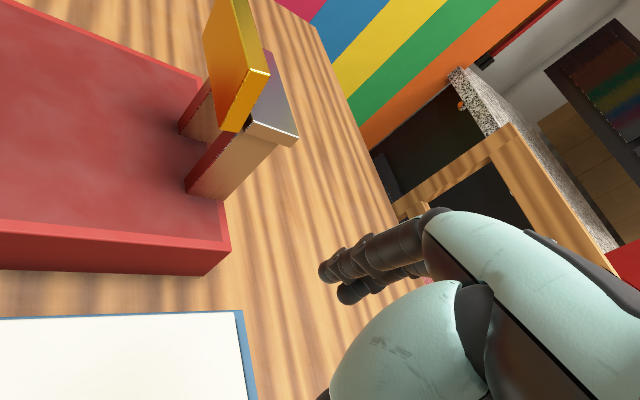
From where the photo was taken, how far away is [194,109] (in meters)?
0.41

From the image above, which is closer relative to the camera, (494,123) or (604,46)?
(494,123)

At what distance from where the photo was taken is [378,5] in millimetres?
1237

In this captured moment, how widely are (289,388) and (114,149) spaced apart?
0.30m

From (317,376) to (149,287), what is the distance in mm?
218

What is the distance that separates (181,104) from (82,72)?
10.4cm

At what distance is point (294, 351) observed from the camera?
45.1 cm

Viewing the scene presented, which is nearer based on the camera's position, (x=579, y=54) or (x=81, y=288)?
(x=81, y=288)

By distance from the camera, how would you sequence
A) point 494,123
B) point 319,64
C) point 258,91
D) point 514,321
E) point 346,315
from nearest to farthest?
point 514,321
point 258,91
point 346,315
point 319,64
point 494,123

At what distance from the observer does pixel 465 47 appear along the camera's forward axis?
58.98 inches

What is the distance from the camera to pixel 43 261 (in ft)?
1.02

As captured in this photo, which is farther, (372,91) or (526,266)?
(372,91)

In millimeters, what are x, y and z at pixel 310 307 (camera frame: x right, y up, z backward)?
(-12, -141, -506)

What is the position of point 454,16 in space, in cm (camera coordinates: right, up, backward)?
(47.3, 64.5, -135.7)

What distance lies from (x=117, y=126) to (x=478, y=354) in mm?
398

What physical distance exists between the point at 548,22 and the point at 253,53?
8.053 feet

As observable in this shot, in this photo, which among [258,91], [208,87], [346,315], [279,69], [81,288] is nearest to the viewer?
[258,91]

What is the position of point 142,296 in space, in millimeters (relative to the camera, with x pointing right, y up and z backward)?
(-170, -92, -369)

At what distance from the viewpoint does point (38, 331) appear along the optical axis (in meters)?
0.24

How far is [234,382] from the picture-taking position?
304mm

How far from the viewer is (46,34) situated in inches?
15.10

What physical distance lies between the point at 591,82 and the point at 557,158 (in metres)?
0.82

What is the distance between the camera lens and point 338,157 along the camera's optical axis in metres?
0.78
